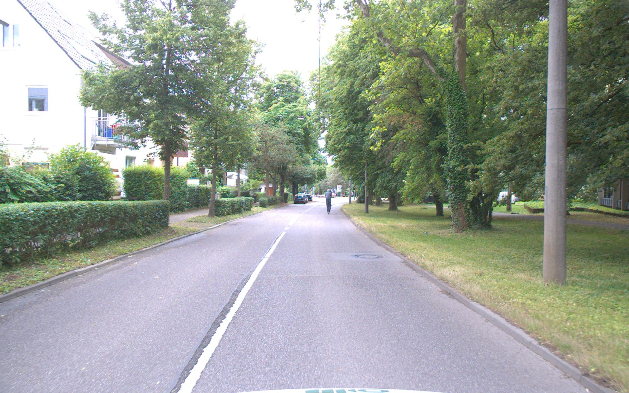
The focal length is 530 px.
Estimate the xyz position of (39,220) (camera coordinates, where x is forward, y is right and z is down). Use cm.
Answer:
(974, -517, 48)

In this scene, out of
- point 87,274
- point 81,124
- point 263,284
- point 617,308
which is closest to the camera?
point 617,308

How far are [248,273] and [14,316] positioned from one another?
14.3ft

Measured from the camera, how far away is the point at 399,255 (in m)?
13.3

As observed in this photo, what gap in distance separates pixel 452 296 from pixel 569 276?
2698mm

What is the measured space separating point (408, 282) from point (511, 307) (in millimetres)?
3039

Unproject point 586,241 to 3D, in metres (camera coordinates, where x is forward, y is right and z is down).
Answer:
(16.44, 8.29, 1.44)

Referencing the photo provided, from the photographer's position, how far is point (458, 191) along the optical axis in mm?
18403

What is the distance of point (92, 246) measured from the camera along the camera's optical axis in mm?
12582

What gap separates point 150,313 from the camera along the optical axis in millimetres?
6716

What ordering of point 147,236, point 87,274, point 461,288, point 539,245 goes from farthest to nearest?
point 147,236
point 539,245
point 87,274
point 461,288

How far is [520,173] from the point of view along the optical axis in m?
12.8

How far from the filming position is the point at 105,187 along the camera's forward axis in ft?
69.8

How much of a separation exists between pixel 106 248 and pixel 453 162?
1140 cm

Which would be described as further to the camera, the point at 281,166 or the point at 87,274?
the point at 281,166

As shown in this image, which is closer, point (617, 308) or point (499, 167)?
point (617, 308)

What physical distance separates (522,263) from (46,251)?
9.85 meters

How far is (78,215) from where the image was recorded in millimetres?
11543

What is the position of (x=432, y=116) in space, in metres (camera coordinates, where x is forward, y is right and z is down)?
(21.02, 4.49, -2.92)

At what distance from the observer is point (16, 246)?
29.9ft

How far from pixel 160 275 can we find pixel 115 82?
30.8 feet

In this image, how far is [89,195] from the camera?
20.4 m

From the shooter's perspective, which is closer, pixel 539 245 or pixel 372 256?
pixel 372 256
